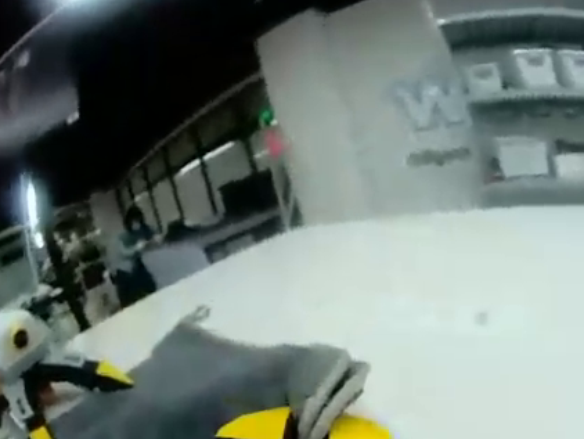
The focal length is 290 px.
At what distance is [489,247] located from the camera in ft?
1.36

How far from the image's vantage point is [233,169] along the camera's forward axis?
4089 mm

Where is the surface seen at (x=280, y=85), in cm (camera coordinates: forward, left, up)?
(265.8, 11.5, 132.0)

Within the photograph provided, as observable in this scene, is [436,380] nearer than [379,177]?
Yes

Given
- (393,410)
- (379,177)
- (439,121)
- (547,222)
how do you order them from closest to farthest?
1. (393,410)
2. (547,222)
3. (439,121)
4. (379,177)

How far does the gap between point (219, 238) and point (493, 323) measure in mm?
2179

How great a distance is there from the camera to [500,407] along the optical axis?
12.6 cm

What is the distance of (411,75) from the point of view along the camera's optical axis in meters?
2.19

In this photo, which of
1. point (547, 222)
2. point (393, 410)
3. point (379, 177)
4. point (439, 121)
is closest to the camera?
point (393, 410)

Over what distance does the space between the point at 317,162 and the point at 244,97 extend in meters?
1.77

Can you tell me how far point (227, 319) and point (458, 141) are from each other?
2.40 metres

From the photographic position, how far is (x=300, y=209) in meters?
2.86

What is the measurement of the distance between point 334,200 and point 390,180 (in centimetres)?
54.8

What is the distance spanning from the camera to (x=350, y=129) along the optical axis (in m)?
2.45

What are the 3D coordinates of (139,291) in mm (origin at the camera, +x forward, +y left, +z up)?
(2582, 1529, -657)

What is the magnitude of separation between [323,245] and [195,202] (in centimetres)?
424.7

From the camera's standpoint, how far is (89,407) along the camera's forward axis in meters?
0.21

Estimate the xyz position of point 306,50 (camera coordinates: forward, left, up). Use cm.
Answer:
(243.9, -12.5, 160.6)

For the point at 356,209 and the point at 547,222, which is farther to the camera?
the point at 356,209

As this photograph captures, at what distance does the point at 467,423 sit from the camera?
0.13m

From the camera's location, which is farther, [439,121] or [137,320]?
[439,121]

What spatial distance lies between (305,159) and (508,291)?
253.4cm

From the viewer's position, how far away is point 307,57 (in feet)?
8.04
